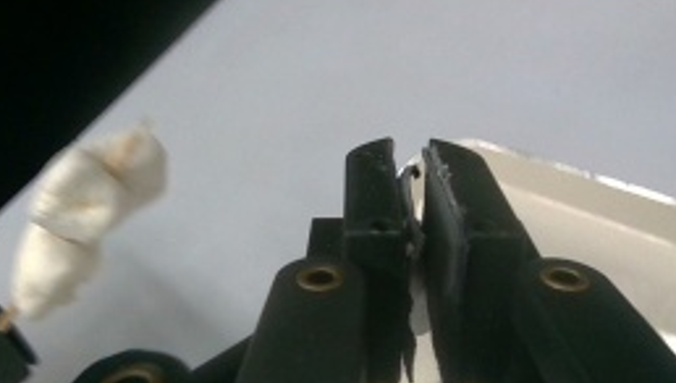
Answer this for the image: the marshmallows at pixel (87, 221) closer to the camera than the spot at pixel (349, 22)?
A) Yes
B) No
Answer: A
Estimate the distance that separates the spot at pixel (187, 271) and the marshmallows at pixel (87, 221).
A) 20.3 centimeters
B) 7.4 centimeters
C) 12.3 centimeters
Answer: A
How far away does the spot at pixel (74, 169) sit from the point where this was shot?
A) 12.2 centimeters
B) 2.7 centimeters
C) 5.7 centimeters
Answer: A
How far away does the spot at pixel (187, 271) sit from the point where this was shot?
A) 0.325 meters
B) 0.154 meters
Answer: A
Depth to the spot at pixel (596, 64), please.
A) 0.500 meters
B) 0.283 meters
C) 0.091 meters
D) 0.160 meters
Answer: B
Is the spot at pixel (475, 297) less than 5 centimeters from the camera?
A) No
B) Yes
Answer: A
